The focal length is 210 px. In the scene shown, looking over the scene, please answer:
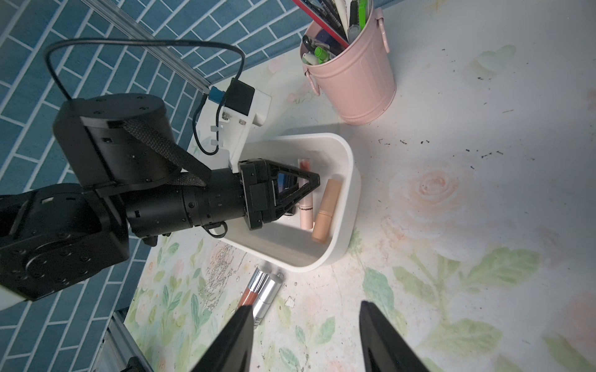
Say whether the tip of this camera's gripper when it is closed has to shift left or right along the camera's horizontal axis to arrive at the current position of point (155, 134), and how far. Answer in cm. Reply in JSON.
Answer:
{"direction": "left", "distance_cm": 10.9}

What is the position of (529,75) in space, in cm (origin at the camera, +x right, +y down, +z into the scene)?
(25.0, -12.0, 22.9)

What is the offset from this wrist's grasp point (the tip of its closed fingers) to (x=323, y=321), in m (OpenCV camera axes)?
(0.028, 0.103, 0.174)

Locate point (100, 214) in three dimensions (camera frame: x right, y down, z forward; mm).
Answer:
(-155, 16, 162)

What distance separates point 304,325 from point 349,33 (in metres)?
0.334

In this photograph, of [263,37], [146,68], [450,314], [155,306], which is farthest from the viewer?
[146,68]

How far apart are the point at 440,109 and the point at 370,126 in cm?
8.9

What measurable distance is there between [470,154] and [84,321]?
91.8 cm

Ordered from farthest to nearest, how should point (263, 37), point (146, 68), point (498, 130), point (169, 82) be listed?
point (169, 82), point (146, 68), point (263, 37), point (498, 130)

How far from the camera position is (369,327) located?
73mm

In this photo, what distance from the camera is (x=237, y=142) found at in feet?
0.710

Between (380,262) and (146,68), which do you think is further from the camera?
(146,68)

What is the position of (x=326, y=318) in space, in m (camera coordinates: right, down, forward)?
(0.032, 0.150, 0.269)

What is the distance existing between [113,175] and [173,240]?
44.8 cm

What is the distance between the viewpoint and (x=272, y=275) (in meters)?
0.321

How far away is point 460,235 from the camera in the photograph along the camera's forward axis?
219mm

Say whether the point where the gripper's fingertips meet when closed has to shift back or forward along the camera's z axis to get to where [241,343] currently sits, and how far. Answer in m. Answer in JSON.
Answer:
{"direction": "back", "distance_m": 0.018}

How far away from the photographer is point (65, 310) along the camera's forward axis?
21.09 inches

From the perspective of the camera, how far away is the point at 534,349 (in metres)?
0.169

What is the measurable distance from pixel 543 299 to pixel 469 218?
7.8 cm

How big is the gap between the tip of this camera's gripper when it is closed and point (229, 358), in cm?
3.8

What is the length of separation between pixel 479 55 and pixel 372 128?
148 millimetres

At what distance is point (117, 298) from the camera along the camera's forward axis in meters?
0.618

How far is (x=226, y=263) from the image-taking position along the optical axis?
0.406 m

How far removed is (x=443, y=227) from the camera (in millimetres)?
230

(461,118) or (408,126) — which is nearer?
(461,118)

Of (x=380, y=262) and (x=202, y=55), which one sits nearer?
(x=380, y=262)
